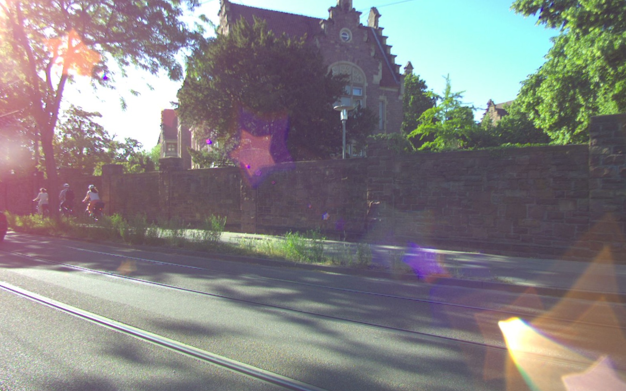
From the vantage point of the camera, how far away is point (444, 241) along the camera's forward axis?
9737mm

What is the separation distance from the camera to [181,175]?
15.6m

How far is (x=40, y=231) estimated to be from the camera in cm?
1477

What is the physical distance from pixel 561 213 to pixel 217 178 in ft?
34.1

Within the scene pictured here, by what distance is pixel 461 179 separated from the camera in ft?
31.4

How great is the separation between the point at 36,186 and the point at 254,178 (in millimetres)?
17698

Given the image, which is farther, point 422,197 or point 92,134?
point 92,134

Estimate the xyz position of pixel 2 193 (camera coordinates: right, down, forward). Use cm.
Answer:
(-2196, -14, 2699)

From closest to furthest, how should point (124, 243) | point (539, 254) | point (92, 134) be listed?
point (539, 254) < point (124, 243) < point (92, 134)

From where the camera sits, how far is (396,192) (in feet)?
34.5

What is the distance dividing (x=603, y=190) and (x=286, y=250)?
6.28m

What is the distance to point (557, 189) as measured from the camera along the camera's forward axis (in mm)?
8528

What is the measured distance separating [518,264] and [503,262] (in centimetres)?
40

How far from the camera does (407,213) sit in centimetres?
1039

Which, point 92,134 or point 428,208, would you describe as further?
point 92,134

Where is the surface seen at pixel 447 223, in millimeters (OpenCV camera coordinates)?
(3178, 634, 9784)

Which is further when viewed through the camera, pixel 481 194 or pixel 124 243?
pixel 124 243

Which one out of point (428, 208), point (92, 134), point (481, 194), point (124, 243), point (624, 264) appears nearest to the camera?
point (624, 264)

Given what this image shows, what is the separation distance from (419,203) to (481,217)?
4.76ft

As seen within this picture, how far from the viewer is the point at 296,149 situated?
62.8ft

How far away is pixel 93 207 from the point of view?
57.0ft

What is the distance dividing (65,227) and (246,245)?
945 cm

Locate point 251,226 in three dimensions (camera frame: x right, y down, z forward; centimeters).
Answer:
(-204, 100, 1324)
